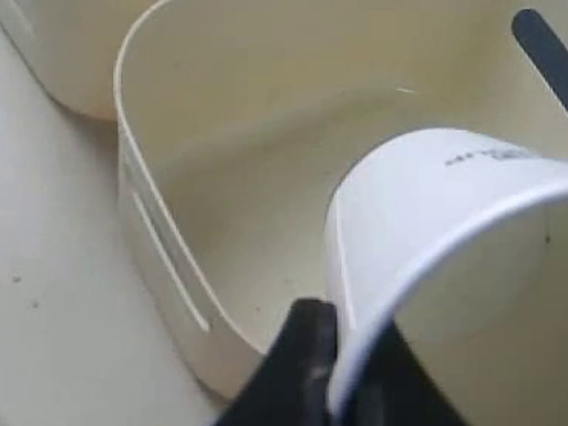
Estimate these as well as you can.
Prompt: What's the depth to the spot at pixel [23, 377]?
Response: 38.2 cm

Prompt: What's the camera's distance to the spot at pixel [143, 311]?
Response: 40.5 cm

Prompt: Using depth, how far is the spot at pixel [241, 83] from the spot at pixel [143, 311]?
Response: 13.1 cm

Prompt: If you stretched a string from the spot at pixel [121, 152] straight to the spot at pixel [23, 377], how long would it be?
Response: 13.4 cm

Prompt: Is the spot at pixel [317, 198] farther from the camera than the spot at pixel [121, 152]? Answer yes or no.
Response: yes

